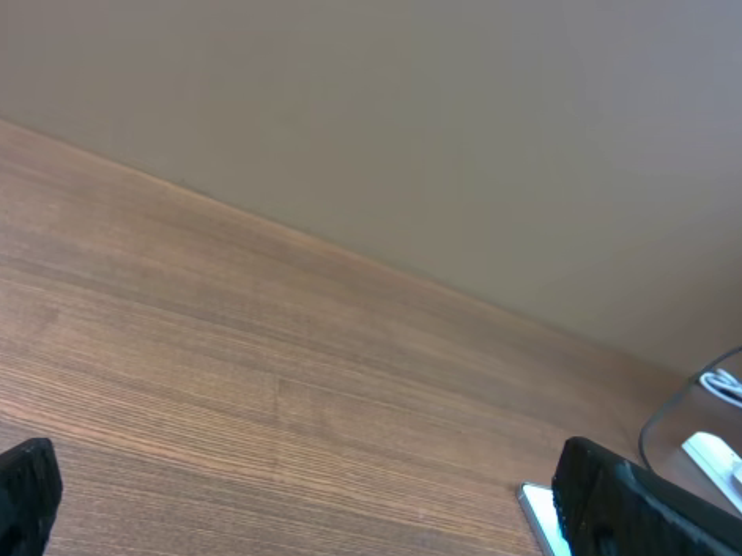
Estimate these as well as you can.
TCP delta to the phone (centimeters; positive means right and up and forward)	(+17.2, -24.7, +21.2)
